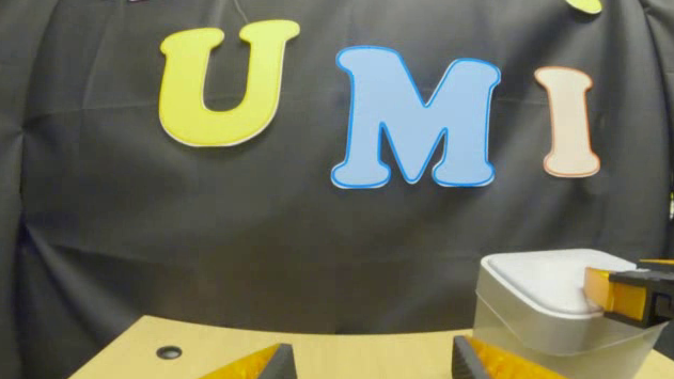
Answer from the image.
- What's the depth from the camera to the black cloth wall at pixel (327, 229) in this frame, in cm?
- Approximately 69.3 centimeters
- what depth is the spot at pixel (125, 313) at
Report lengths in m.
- Approximately 0.728 meters
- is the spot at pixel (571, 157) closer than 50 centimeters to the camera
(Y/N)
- N
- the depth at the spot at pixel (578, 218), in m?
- Approximately 0.690 meters
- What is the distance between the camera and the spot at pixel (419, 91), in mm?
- Approximately 669 millimeters
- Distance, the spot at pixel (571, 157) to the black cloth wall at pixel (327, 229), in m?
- Approximately 0.595 meters
